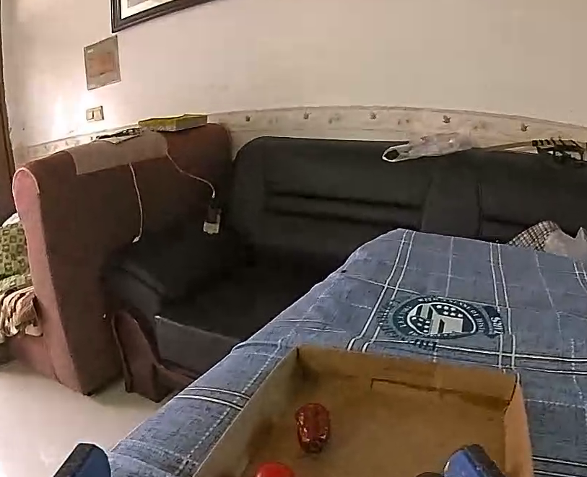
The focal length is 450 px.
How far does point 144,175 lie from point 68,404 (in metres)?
0.924

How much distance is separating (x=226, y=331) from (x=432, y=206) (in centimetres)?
76.9

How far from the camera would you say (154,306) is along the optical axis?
4.506 ft

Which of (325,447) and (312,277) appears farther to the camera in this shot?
(312,277)

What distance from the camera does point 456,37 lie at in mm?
1474

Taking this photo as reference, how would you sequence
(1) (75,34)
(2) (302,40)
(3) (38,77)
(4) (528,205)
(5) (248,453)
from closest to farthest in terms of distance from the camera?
1. (5) (248,453)
2. (4) (528,205)
3. (2) (302,40)
4. (1) (75,34)
5. (3) (38,77)

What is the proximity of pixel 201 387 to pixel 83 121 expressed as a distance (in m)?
2.603

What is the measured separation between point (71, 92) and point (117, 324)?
1.785 meters

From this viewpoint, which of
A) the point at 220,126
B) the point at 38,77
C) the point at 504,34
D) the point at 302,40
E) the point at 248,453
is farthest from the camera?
the point at 38,77

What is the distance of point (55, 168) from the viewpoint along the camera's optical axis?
1.273m

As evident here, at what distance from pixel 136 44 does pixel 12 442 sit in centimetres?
201.3

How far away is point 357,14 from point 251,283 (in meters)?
1.144

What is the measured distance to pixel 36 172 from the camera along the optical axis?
1.224m

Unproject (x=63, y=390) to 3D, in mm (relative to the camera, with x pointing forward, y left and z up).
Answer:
(1564, 943, -588)

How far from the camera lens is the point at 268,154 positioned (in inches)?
69.20

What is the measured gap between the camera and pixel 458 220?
4.506 feet

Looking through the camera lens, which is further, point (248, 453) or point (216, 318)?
point (216, 318)

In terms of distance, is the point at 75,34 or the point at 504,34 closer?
the point at 504,34

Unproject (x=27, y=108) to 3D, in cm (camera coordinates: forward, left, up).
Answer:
(274.0, 189.1, 103.8)

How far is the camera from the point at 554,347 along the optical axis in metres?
0.427

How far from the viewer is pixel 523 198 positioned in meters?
1.293

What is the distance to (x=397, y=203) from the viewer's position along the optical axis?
1.487 meters

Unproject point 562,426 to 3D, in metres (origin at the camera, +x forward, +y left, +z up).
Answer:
(0.309, -0.237, -0.151)
